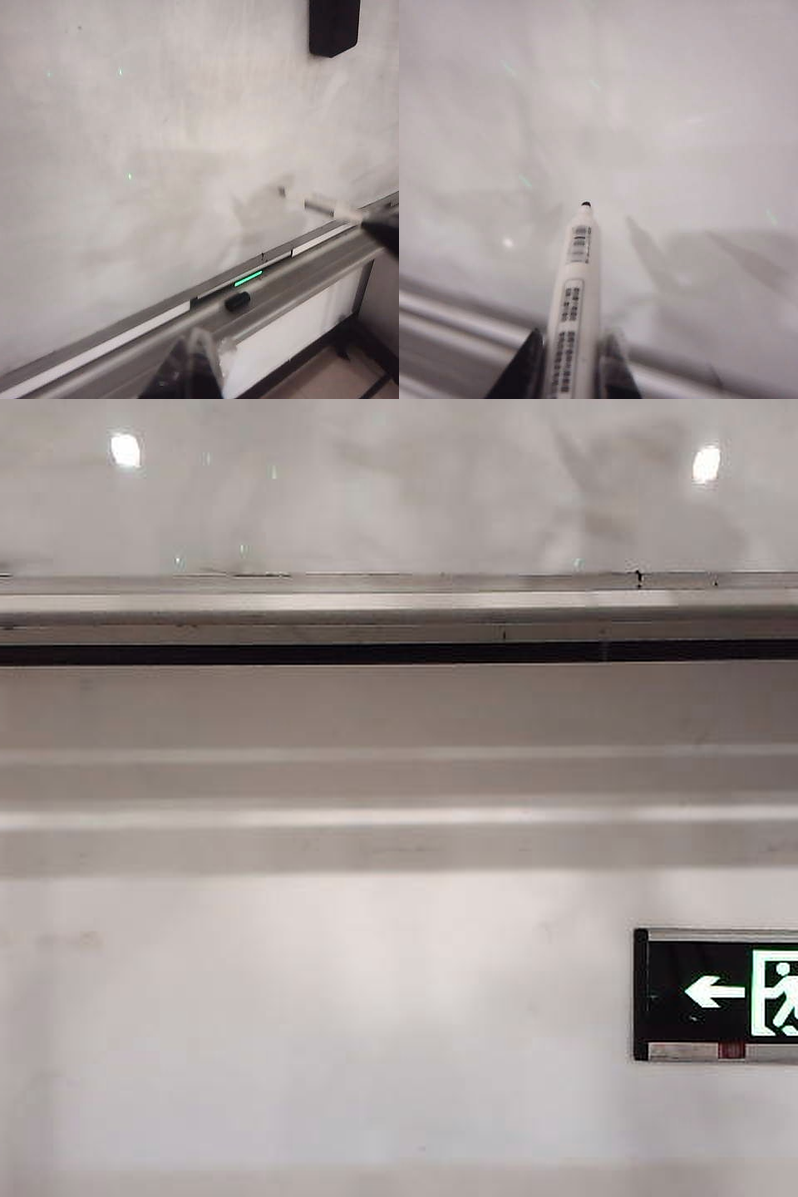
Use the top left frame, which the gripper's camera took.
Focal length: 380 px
<question>Which direction along each gripper axis, and how far, to get the fingertips on the black block at x=334, y=25 in centimeters? Answer in JSON. Positive means right and up and forward.</question>
<answer>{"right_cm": 11.8, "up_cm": 4.9, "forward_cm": 35.5}</answer>
<question>Exercise: find the lateral displacement from the fingertips to the marker at x=325, y=206. Report lengths in centimeters. Answer in JSON. Use signs: + is right.</question>
<answer>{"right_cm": 10.2}</answer>
<question>what sideways move puts the gripper in line with the green light at x=248, y=279 in centimeters? Answer in JSON. Positive means right.</question>
<answer>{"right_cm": 4.2}</answer>
<question>How much farther forward along the gripper's axis is the green light at x=248, y=279 than the fingertips in centimeters? Answer in JSON.</question>
<answer>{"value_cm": 34.2}</answer>
<question>i need the depth for the marker at x=325, y=206
Report lengths in centimeters. Answer in JSON.</question>
<answer>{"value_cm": 35.0}</answer>
